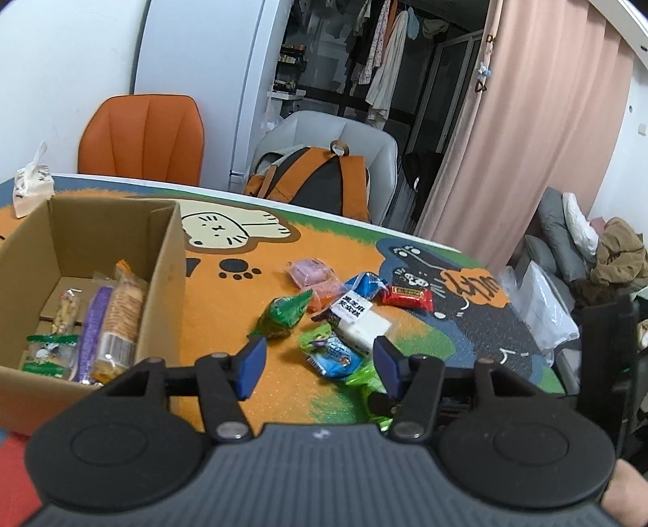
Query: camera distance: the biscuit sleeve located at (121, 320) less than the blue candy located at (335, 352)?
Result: yes
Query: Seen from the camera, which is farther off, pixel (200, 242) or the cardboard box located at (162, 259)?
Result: It's pixel (200, 242).
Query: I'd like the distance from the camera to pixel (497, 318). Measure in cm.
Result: Estimated at 41.1 centimeters.
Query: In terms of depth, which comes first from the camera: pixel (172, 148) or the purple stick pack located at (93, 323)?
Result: Should be the purple stick pack located at (93, 323).
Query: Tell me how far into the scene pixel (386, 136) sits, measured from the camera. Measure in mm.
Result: That's 888 millimeters.
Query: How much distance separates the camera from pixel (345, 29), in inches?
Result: Its depth is about 102.4 inches.
